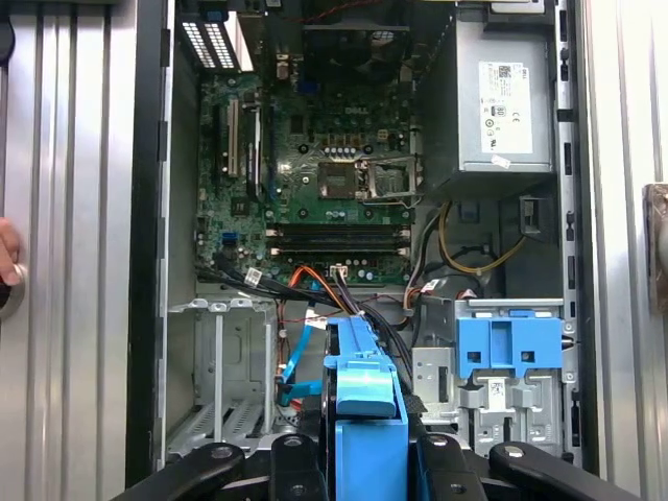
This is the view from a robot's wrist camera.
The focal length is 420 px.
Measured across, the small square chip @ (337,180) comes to 4 centimeters.
